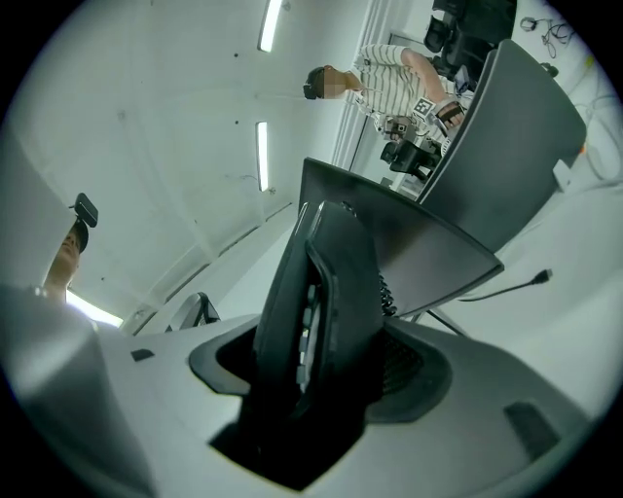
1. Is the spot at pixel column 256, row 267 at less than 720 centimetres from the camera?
yes
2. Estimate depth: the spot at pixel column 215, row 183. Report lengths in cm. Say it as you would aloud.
two hundred seventeen centimetres
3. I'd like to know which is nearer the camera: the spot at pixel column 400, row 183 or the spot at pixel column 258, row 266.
the spot at pixel column 400, row 183
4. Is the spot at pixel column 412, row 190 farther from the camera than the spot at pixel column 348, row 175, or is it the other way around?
the spot at pixel column 412, row 190
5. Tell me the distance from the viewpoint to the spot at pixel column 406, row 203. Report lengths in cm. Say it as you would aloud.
seventeen centimetres
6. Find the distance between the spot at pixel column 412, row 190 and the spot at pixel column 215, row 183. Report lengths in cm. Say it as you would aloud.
three hundred sixty-eight centimetres
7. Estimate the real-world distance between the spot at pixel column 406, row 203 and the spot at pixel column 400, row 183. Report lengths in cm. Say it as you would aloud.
two hundred fifty-three centimetres
